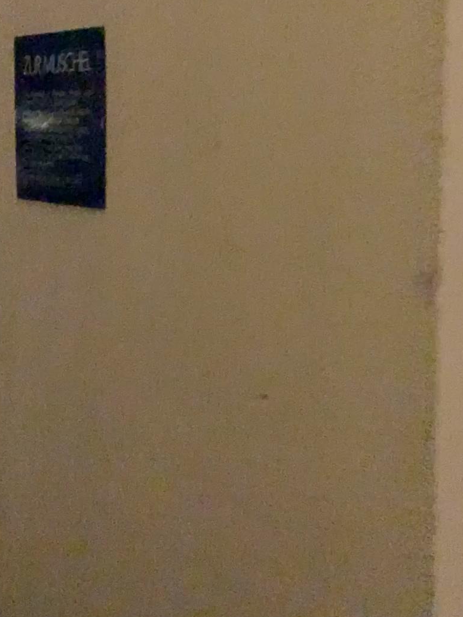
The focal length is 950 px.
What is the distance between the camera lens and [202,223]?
1.29 m

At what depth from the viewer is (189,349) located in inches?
52.8

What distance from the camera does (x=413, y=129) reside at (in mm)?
996

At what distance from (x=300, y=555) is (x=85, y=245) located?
60cm

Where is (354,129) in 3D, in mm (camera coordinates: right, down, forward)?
(140, -203, 1059)

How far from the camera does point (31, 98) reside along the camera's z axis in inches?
62.8

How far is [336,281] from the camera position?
1.11m

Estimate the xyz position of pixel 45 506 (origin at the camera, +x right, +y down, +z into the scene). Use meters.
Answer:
(-0.32, 0.34, 1.71)

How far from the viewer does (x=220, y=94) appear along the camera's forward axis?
1.23 m

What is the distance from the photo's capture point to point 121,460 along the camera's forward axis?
4.95 feet

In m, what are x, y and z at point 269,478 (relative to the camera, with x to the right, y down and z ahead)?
(0.05, 0.22, 1.25)

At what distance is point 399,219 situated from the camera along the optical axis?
3.36ft

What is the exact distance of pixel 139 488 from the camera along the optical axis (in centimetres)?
148
